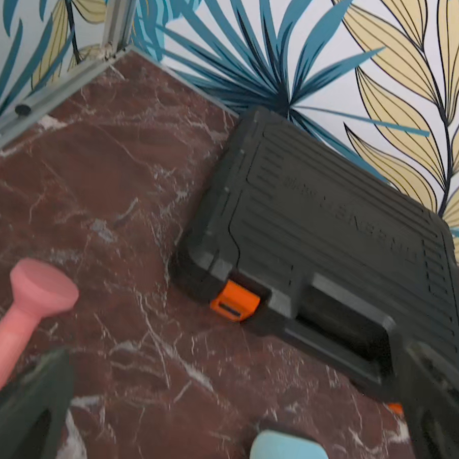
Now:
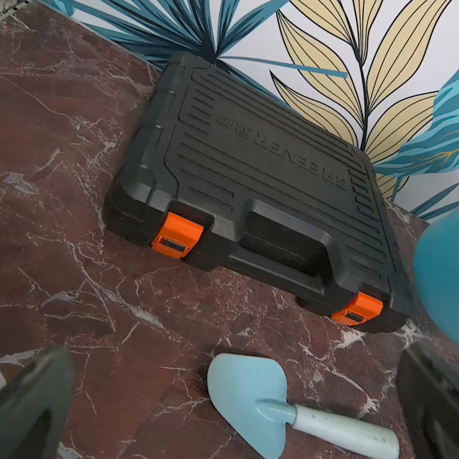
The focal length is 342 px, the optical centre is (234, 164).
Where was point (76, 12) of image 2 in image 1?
[165, 58]
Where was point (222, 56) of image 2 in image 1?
[296, 106]
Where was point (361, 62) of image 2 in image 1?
[447, 123]
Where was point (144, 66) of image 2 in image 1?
[220, 113]
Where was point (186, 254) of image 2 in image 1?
[241, 319]
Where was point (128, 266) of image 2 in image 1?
[186, 322]
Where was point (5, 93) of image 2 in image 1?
[98, 142]
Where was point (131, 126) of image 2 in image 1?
[202, 176]
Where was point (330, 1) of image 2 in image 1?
[416, 60]
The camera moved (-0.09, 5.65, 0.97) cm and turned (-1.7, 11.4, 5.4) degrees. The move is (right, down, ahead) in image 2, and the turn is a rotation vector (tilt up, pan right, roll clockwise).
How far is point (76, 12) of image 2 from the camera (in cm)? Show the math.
In image 1: (165, 58)
Lens distortion: small, but non-square pixels can throw off triangulation
Estimated depth ≈ 55.9 cm
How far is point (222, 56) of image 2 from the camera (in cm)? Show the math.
In image 1: (296, 106)
Lens distortion: small, but non-square pixels can throw off triangulation
Estimated depth ≈ 57.8 cm
